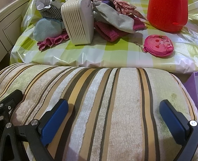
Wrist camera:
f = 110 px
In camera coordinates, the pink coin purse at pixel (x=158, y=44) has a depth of 21 cm.
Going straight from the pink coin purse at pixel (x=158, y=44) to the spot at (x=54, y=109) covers 24 cm.
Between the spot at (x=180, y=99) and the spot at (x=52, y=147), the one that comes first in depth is the spot at (x=52, y=147).
